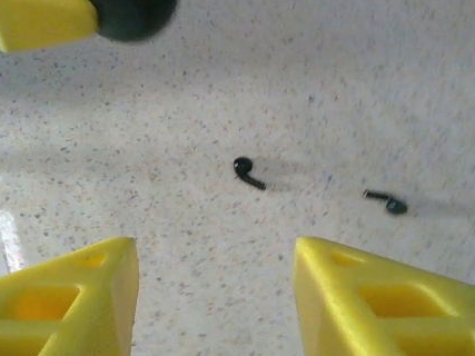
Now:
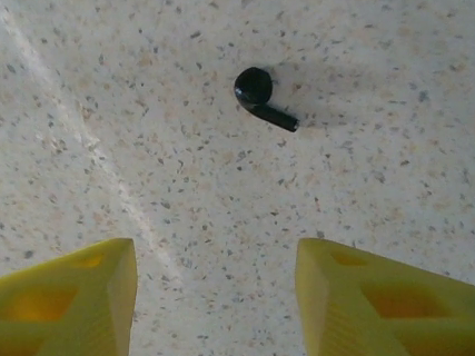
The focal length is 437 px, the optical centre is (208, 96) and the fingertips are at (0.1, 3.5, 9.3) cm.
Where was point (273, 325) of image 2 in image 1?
[250, 326]
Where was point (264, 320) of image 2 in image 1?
[244, 322]
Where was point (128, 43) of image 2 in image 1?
[181, 143]
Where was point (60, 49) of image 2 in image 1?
[146, 144]
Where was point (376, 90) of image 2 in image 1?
[306, 173]
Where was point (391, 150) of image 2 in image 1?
[317, 206]
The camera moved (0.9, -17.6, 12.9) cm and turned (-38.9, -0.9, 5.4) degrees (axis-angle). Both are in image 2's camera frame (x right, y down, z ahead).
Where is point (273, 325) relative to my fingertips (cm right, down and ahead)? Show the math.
In image 1: (250, 326)
Lens distortion: small
With the camera's turn undone = (250, 326) rotated by (38.9, 0.9, -5.4) degrees = (259, 6)
Disparity in y = 6 - 325 = -319 px
Pixels from centre = 6 - 96 = -90 px
Depth = (focal length * move down - pixels from centre * move ahead) / disparity = (437 * (-17.6) - (-90) * 12.9) / (-319) = (-7691.2 - (-1161)) / (-319) = -6530.2 / (-319) = 20.5 cm
Right of the camera = (x - centre x) * depth / focal length = (273 - 208) * 20.5 / 437 = 3.0 cm
Down from the camera = (y - centre y) * depth / focal length = (325 - 96) * 20.5 / 437 = 10.7 cm
From the fingertips = (right, down, depth) - fingertips = (3.0, 10.7, 20.5) - (0.1, 3.5, 9.3) = (2.9, 7.2, 11.2) cm
Would the fingertips close on that exact spot? no
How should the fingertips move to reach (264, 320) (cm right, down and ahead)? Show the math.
In image 1: (244, 322)
Lens distortion: small
With the camera's turn undone = (244, 322) rotated by (38.9, 0.9, -5.4) degrees = (253, 3)
Disparity in y = 3 - 320 = -317 px
Pixels from centre = 3 - 96 = -93 px
Depth = (focal length * move down - pixels from centre * move ahead) / disparity = (437 * (-17.6) - (-93) * 12.9) / (-317) = (-7691.2 - (-1199.7)) / (-317) = -6491.5 / (-317) = 20.5 cm
Right of the camera = (x - centre x) * depth / focal length = (264 - 208) * 20.5 / 437 = 2.6 cm
Down from the camera = (y - centre y) * depth / focal length = (320 - 96) * 20.5 / 437 = 10.5 cm
From the fingertips = (right, down, depth) - fingertips = (2.6, 10.5, 20.5) - (0.1, 3.5, 9.3) = (2.5, 7.0, 11.2) cm
Would the fingertips close on that exact spot? no
